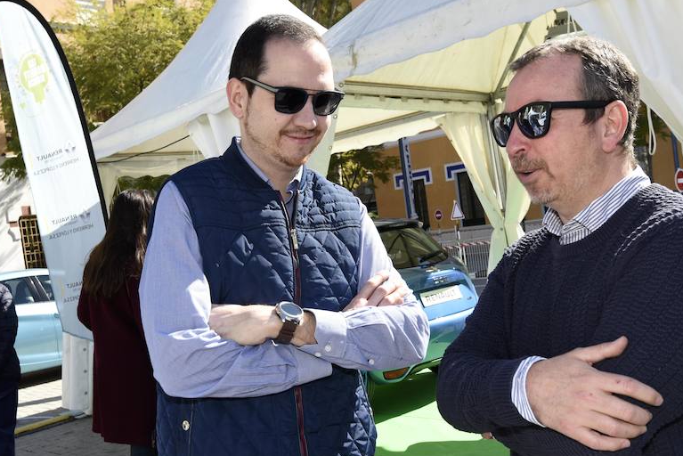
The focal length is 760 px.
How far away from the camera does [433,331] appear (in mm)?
6320

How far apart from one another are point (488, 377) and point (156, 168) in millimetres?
8083

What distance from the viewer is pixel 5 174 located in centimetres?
1857

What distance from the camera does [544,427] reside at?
1418 mm

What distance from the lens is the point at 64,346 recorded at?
7478 millimetres

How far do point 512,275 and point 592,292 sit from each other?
0.95 feet

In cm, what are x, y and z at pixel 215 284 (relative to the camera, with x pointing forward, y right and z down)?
(179, -30, 13)

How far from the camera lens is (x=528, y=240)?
1.77 meters

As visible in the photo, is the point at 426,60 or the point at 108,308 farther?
the point at 426,60

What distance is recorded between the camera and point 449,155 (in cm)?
2729

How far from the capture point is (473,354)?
1.67 m

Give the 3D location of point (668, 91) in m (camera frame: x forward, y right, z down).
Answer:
(3.84, 1.57, -0.65)

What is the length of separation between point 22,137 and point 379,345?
5.25 meters

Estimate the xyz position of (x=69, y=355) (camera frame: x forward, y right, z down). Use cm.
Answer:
(742, -272, 128)

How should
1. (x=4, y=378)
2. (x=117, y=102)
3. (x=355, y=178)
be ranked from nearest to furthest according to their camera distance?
(x=4, y=378), (x=117, y=102), (x=355, y=178)

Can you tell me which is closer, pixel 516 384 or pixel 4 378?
pixel 516 384

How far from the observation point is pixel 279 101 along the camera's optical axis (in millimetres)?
1860

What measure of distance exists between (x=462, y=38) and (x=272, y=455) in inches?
131

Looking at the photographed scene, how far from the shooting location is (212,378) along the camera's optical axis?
66.2 inches

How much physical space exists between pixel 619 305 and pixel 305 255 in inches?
31.7

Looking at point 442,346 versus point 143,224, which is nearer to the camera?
point 143,224

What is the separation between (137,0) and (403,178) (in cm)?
1092

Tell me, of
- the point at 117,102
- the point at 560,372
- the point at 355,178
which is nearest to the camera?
the point at 560,372
